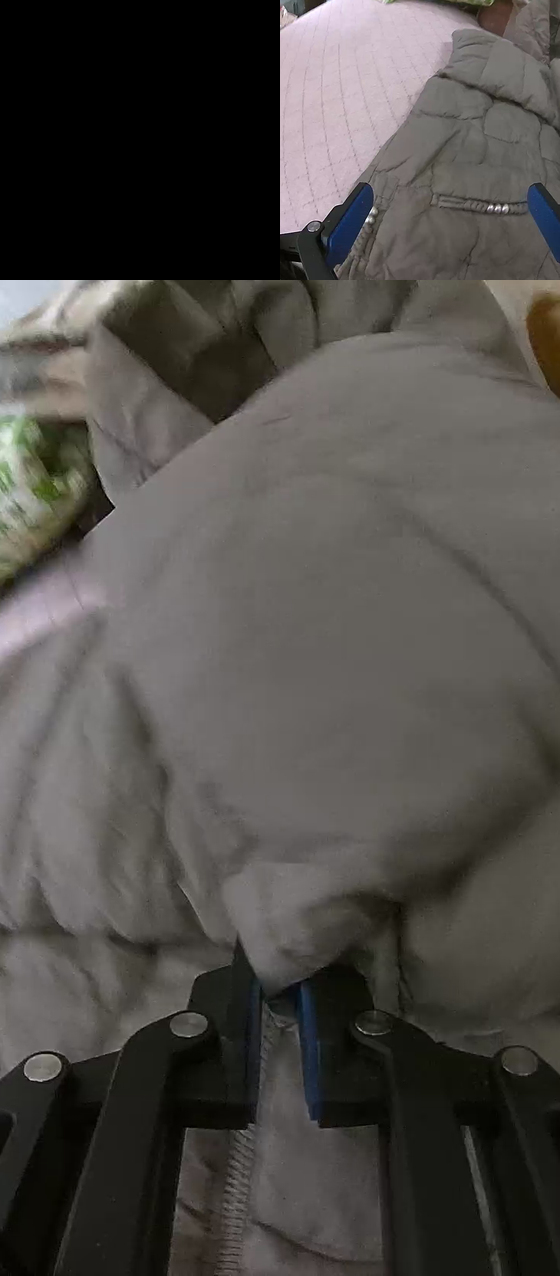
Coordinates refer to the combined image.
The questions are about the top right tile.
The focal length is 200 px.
For this photo, is the grey-brown padded hooded jacket seen at 468,171 or point 402,8 closer to the camera?
It looks like the grey-brown padded hooded jacket seen at 468,171 is nearer.
Find the real distance, not the image one, between point 484,71 and the grey-brown padded hooded jacket seen at 468,171. [mm] Roughly is fine.
Just about 178 millimetres.
I want to know how far point 412,36 is from the camera. [mm] Roughly is fine.
I'd estimate 425 millimetres.
distance from camera to point 317,12? [mm] Roughly is fine.
Maybe 479 millimetres.
Quick one: point 340,134 nearer the lens than point 526,241?
Nope
Which has more distance from the camera: point 434,58 or point 484,71?
It would be point 434,58.
